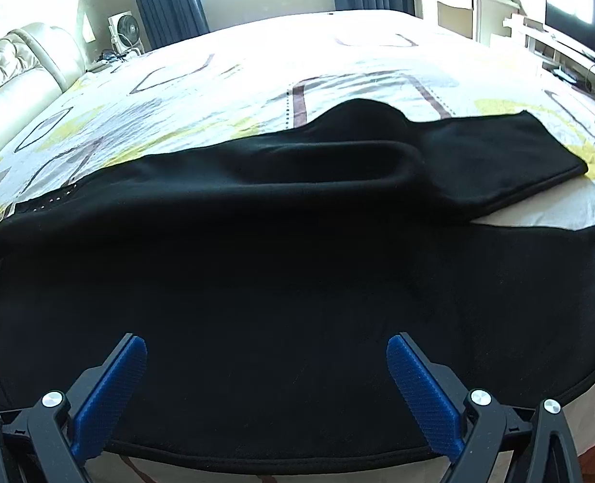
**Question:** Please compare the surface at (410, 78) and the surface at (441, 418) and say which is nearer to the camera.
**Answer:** the surface at (441, 418)

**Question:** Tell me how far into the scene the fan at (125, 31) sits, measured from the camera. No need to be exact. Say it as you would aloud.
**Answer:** one thousand eight hundred twenty millimetres

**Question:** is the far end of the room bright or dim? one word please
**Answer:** bright

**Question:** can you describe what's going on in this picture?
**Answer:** a piece of black clothing is spread out on a bed with a patterned white sheet, and two gripper fingers with blue pads reach in from the bottom. behind the bed there are dark blue curtains, a small fan on the left and part of a screen on the right.

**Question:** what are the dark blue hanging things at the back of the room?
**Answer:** curtains

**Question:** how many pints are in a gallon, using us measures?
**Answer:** 8 pints

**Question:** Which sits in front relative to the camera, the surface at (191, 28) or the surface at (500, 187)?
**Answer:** the surface at (500, 187)

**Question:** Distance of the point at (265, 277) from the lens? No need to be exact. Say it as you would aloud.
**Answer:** two hundred millimetres

